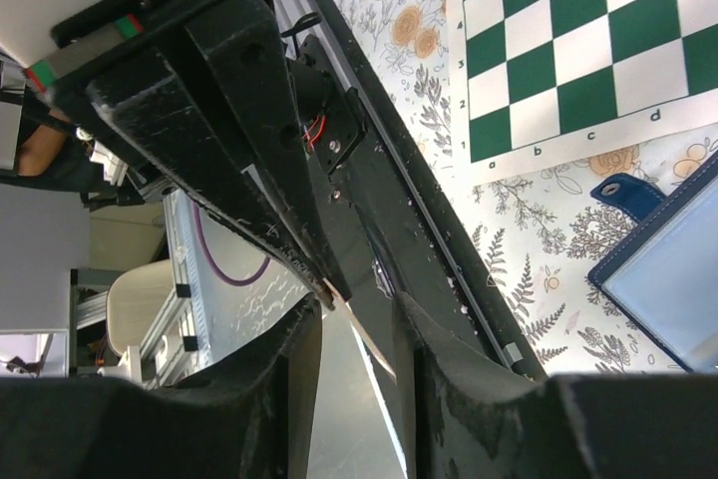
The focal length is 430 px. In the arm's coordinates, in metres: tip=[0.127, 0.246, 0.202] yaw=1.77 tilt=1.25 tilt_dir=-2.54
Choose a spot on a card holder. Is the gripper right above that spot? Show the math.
Card holder: at (688, 273)
Spot straight below the gripper: (591, 309)
Offset right in the image ≈ 0.056 m
Offset up in the image ≈ 0.016 m
Image right, in the arm's axes = (cos(yaw), sin(yaw)) = (cos(1.77), sin(1.77)) = (-0.198, 0.980)
Image up, in the arm's axes = (-sin(yaw), cos(yaw)) = (-0.980, -0.198)
Move = offset right * image right + offset up * image up = 0.056 * (-0.198, 0.980) + 0.016 * (-0.980, -0.198) = (-0.027, 0.052) m
New position = tip + move = (0.127, 0.246) + (-0.027, 0.052) = (0.100, 0.298) m
Distance to move = sqrt((-0.027)^2 + 0.052^2) = 0.059 m
Lined up (within 0.02 m)? 0.059 >= 0.02, so no
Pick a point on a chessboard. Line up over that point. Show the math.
Chessboard: at (585, 77)
Spot straight below the gripper: (591, 309)
Offset right in the image ≈ 0.013 m
Offset up in the image ≈ 0.155 m
Image right, in the arm's axes = (cos(yaw), sin(yaw)) = (cos(1.77), sin(1.77)) = (-0.198, 0.980)
Image up, in the arm's axes = (-sin(yaw), cos(yaw)) = (-0.980, -0.198)
Move = offset right * image right + offset up * image up = 0.013 * (-0.198, 0.980) + 0.155 * (-0.980, -0.198) = (-0.154, -0.018) m
New position = tip + move = (0.127, 0.246) + (-0.154, -0.018) = (-0.027, 0.228) m
Distance to move = sqrt((-0.154)^2 + (-0.018)^2) = 0.155 m
Lined up before moving (within 0.02 m)? 0.155 >= 0.02, so no
